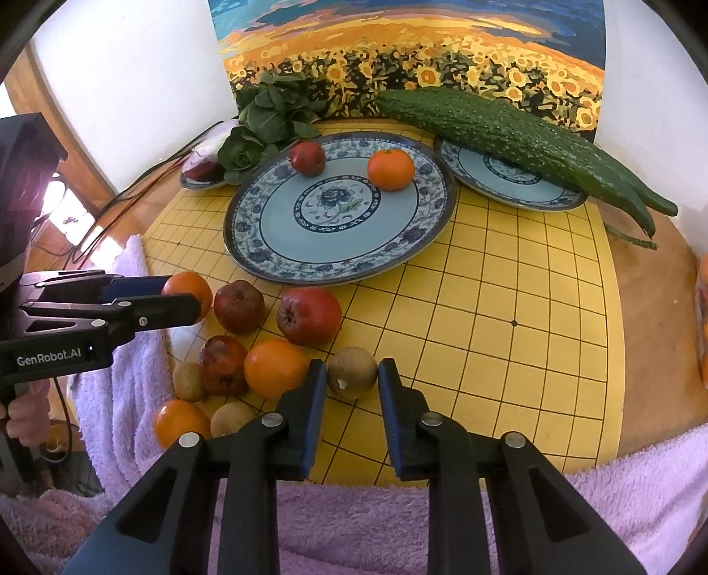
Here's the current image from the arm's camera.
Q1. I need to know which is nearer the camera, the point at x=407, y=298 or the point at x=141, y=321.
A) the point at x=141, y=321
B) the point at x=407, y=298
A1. A

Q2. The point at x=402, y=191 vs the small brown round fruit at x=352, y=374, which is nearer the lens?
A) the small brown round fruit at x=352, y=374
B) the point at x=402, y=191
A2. A

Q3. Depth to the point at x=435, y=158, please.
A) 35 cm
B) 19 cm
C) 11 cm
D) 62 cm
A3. B

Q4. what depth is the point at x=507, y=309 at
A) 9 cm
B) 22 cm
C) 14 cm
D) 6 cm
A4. C

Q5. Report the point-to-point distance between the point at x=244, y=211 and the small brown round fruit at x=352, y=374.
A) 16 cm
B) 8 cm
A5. A

